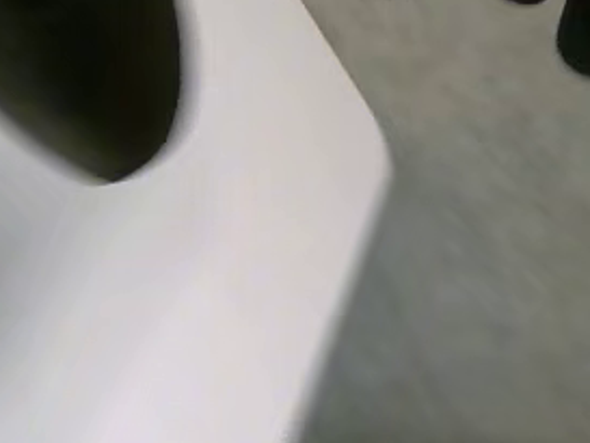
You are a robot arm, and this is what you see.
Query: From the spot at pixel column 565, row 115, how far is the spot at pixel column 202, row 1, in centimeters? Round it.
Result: ~29 cm
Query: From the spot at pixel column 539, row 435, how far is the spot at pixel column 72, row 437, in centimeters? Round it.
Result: ~59 cm
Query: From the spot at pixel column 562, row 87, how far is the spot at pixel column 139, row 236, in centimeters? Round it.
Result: ~37 cm
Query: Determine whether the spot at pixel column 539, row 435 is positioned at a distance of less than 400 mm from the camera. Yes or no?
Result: No
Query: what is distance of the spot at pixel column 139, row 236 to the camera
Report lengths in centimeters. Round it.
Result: ~40 cm
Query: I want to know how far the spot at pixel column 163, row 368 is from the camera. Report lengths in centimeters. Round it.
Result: ~39 cm
